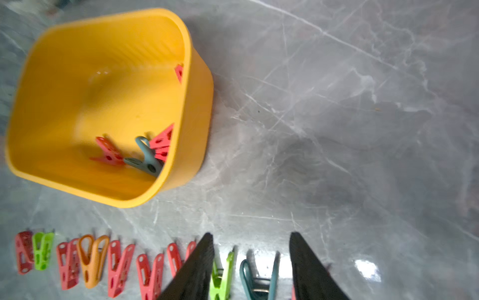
Q1. Sweeping sideways from the photo's centre, which direction gets you to the edge without ever passing the yellow storage box at (x=100, y=85), left or right?
A1. right

Q2. Gust hitting the red clothespin at (x=67, y=254) on its centre-facing side: would it move right or left in the photo?
A2. left

